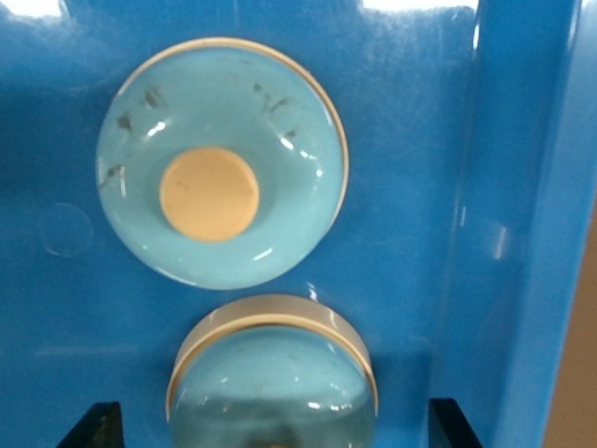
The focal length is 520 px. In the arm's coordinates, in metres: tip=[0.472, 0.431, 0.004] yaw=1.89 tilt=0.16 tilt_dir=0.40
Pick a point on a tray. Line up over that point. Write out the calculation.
Tray: pixel (460, 23)
Spot straight below the gripper: (275, 409)
Error right in the picture ≈ 0.052 m
Error up in the picture ≈ 0.115 m
Picture right, in the arm's axes = (cos(yaw), sin(yaw)) = (cos(1.89), sin(1.89)) = (-0.314, 0.949)
Picture up, in the arm's axes = (-sin(yaw), cos(yaw)) = (-0.949, -0.314)
Move = error right · picture right + error up · picture up = 0.052 · (-0.314, 0.949) + 0.115 · (-0.949, -0.314) = (-0.125, 0.013) m
New position = tip + move = (0.472, 0.431) + (-0.125, 0.013) = (0.347, 0.444) m
Distance to move = √((-0.125)² + 0.013²) = 0.126 m
Lined up before the move (within 0.02 m)? 0.126 ≥ 0.02, so no
